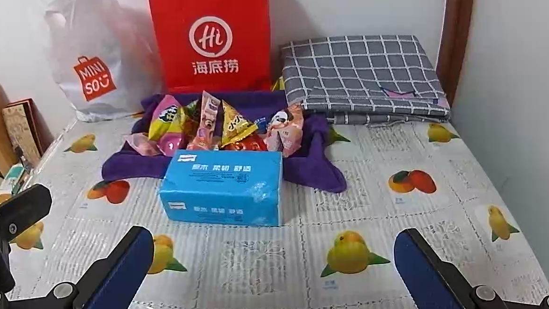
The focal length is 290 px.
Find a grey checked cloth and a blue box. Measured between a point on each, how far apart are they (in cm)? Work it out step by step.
Grey checked cloth: at (351, 77), depth ≈ 57.5 cm
Blue box: at (233, 188), depth ≈ 34.4 cm
Difference in the image plane ≈ 28.3 cm
Depth difference = 57.5 − 34.4 = 23.1 cm
Distance = √(difference in the image plane² + depth difference²) = √(28.3² + 23.1²) = 36.5 cm
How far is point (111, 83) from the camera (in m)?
0.527
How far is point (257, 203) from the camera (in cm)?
34.4
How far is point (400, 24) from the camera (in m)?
0.630
